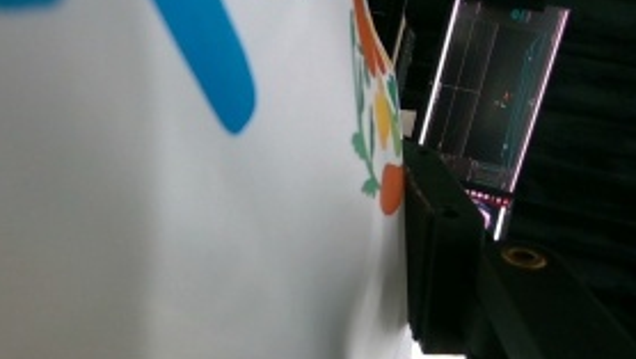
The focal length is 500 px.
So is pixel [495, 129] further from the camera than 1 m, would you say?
yes

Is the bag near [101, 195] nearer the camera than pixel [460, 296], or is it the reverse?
bag near [101, 195]

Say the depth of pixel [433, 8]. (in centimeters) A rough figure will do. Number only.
188

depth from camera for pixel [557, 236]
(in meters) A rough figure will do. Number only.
2.24

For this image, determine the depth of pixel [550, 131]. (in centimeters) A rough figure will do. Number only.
212

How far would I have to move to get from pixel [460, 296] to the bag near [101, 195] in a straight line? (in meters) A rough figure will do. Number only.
0.06

